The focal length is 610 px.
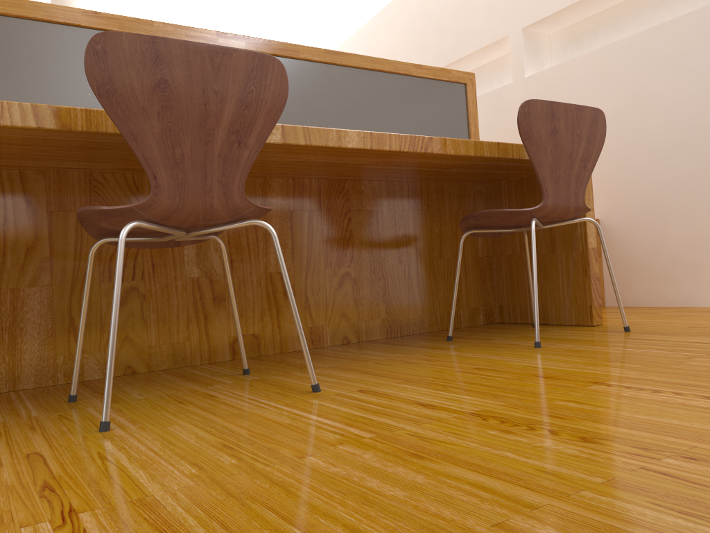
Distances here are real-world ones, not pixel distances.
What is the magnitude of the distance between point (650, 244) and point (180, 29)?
211cm

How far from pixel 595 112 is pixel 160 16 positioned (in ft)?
19.5

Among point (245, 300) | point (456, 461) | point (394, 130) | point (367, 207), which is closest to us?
point (456, 461)

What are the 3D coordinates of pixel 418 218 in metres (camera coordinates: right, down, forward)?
(0.23, -0.18, 2.27)

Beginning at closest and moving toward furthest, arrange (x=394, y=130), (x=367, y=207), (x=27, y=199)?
(x=27, y=199) < (x=367, y=207) < (x=394, y=130)

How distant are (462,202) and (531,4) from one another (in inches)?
57.0

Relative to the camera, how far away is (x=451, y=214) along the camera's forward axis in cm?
236

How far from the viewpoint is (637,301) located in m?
2.78

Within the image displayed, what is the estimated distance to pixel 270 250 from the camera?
194 cm

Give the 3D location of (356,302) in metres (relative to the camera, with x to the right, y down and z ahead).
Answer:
(0.00, 0.12, 2.11)

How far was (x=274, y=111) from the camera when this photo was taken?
125 cm

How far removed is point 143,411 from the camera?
1177mm

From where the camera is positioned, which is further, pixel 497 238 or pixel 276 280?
pixel 497 238

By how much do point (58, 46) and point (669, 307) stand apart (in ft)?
8.07

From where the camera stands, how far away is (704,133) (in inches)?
98.1

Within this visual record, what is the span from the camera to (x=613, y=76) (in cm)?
282

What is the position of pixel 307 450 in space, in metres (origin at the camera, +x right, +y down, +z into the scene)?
(-0.06, 0.25, 0.83)

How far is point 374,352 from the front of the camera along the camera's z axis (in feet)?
5.96

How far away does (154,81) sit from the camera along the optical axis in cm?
111

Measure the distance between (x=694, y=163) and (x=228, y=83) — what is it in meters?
2.13

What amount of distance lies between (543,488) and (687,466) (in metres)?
0.17

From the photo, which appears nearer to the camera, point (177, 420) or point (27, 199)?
point (177, 420)

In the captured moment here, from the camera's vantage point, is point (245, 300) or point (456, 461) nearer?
point (456, 461)
